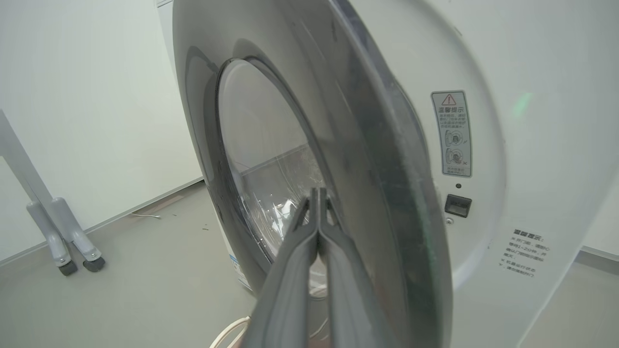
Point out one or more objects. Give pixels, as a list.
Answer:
- washing machine door (372, 145)
- white washing machine (532, 120)
- warning label (452, 133)

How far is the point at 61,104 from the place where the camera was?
0.798m

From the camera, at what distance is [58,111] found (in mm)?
801
